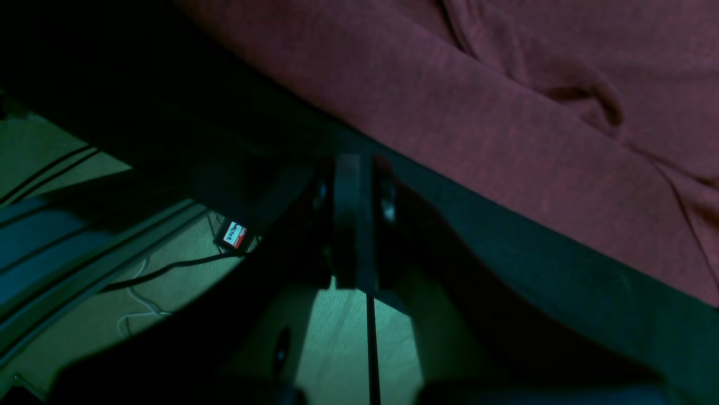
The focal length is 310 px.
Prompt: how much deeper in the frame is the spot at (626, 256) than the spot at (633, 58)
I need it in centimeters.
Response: Approximately 3.6 cm.

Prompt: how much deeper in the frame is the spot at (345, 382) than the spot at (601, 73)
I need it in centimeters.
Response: Approximately 95.6 cm.

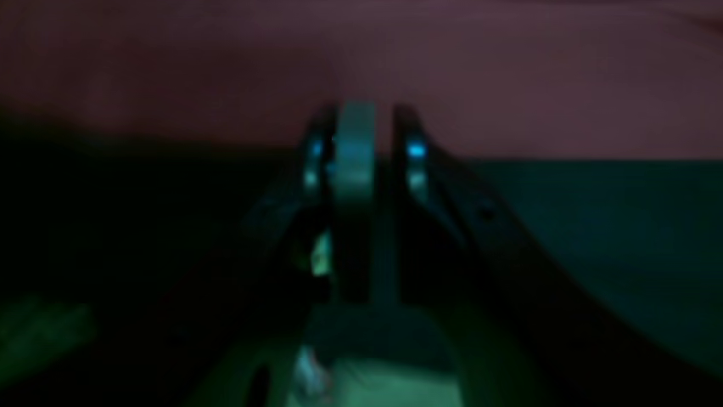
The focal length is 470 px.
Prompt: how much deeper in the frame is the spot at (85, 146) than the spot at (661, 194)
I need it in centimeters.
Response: Approximately 3.4 cm.

